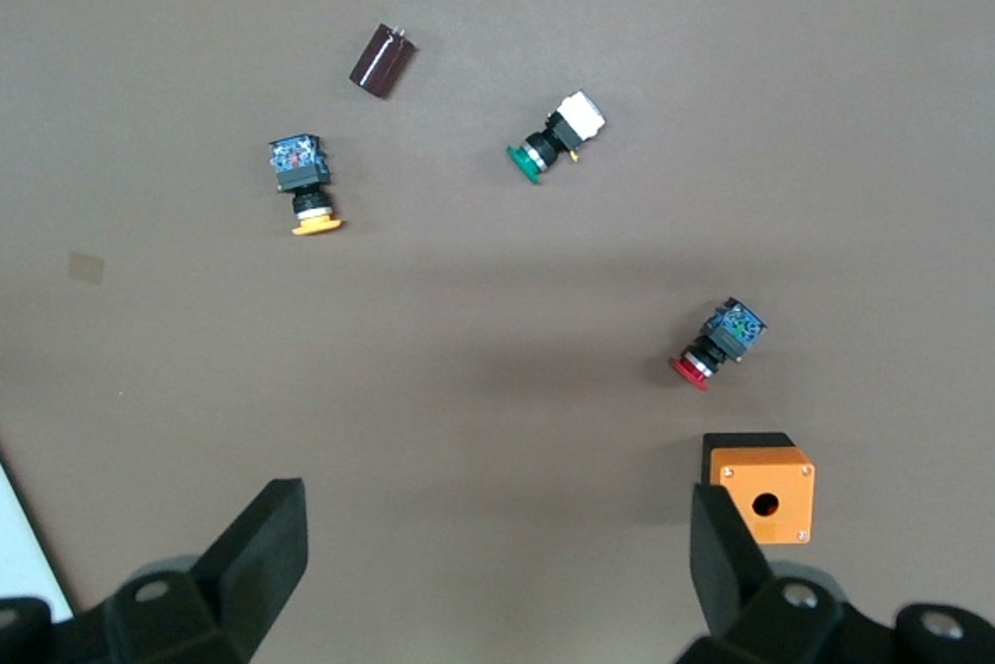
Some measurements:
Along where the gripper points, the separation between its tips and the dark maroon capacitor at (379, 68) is 376 millimetres.
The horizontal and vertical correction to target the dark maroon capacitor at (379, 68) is 118 millimetres to the left and 168 millimetres up.
